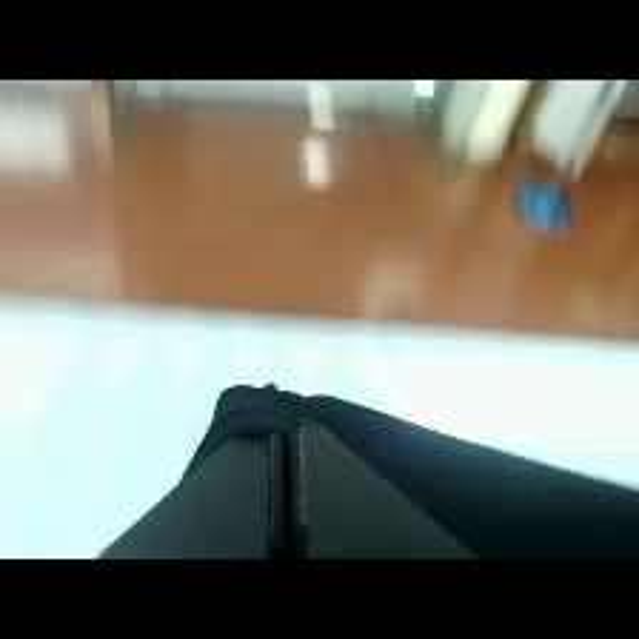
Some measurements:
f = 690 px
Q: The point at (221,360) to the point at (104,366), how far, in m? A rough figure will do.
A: 0.14 m
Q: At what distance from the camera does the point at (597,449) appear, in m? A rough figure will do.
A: 0.82 m
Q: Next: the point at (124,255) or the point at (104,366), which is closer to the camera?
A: the point at (104,366)
